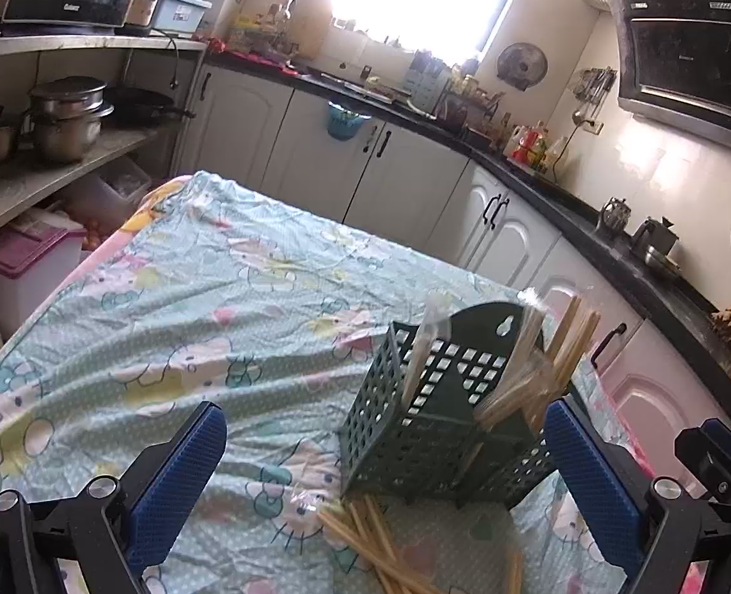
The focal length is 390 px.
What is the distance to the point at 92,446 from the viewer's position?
8.28 inches

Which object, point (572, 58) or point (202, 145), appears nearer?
point (202, 145)

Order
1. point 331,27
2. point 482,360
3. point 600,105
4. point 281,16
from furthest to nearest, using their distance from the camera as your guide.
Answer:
point 331,27 > point 600,105 > point 281,16 > point 482,360

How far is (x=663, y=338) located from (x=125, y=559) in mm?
778

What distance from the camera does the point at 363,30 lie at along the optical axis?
178.2 centimetres

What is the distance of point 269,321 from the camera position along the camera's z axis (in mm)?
403

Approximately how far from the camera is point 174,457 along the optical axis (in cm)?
8.0

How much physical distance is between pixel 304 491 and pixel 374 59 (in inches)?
83.76

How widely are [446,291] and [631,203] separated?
1.233 metres

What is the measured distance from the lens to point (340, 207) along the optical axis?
1.728 meters

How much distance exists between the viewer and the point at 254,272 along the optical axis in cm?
46.8

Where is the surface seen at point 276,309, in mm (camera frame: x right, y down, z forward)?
(-97, 13, 424)

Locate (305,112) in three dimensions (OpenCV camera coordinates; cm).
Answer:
(-25.2, -75.8, 147.9)

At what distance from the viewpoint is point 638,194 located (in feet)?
4.175

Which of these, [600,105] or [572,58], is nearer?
[600,105]

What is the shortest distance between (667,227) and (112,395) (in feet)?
4.811

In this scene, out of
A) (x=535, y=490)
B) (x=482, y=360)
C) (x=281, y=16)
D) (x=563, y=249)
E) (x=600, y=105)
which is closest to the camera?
(x=482, y=360)

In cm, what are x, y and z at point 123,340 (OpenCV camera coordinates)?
(-20.9, 3.7, 29.2)

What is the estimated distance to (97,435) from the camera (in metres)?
0.218

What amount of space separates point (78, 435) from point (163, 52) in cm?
166.7

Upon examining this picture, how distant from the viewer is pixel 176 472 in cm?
7.9

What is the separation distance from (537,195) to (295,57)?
4.771 ft

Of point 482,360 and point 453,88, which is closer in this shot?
point 482,360
